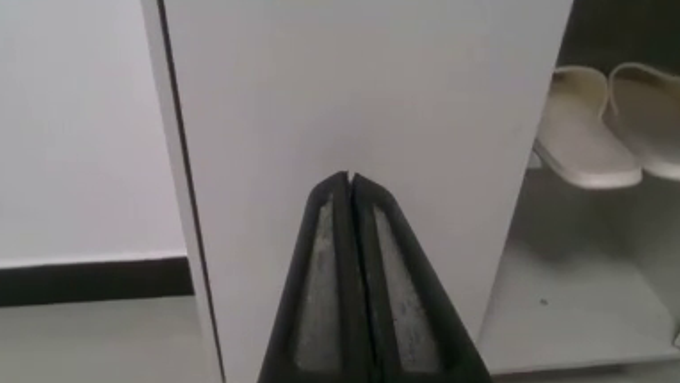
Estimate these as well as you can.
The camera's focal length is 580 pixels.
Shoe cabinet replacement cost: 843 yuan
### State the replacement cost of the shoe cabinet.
843 yuan

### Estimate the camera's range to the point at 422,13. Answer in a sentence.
Seen from the camera, the point at 422,13 lies at a depth of 33.5 centimeters.

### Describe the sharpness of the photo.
The photo is somewhat soft and lacks fine detail.

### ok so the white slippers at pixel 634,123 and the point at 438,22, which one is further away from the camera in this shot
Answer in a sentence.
From the camera's viewpoint, the farther of the white slippers at pixel 634,123 and the point at 438,22 is the white slippers at pixel 634,123.

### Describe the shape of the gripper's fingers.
The fingers are long and taper toward narrow, rounded tips.

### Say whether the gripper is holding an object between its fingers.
No, it's empty.

